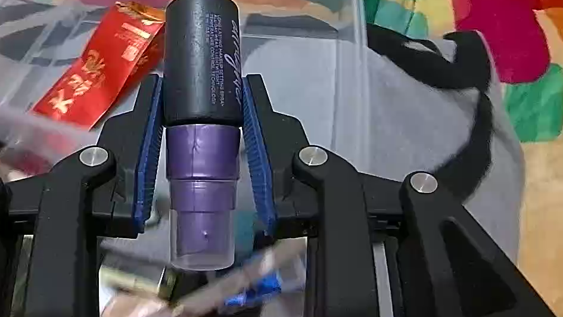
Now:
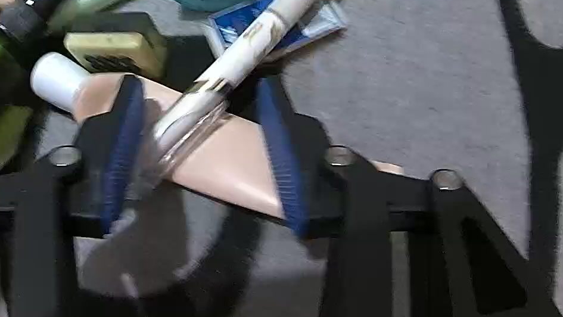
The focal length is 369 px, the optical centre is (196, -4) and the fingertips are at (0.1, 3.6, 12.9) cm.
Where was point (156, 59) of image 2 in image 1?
[167, 287]
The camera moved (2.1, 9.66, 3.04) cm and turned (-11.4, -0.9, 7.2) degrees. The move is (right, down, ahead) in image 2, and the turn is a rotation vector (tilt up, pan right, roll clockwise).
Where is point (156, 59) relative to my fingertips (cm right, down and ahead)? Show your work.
Match in image 1: (167, 287)
Lens distortion: too large to triangulate
Depth by eye ≈ 14.2 cm
Right of the camera = (x - centre x) * depth / focal length = (156 - 196) * 14.2 / 369 = -1.5 cm
Down from the camera = (y - centre y) * depth / focal length = (59 - (-4)) * 14.2 / 369 = 2.4 cm
Offset = (right, down, depth) - fingertips = (-1.5, 2.4, 14.2) - (0.1, 3.6, 12.9) = (-1.6, -1.2, 1.3) cm
Between the fingers? no
